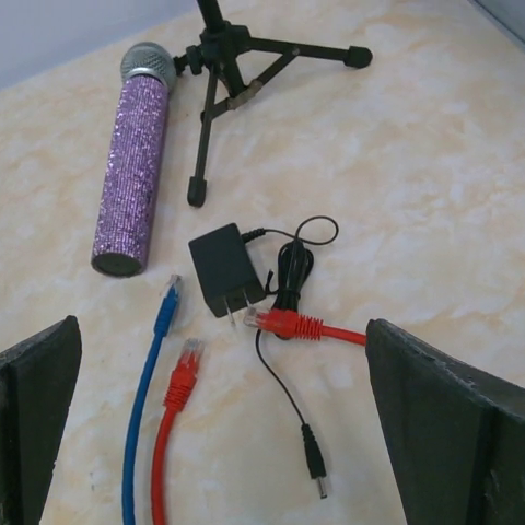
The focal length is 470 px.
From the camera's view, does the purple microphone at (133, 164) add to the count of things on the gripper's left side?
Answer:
yes
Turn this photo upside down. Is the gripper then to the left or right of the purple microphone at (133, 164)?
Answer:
left
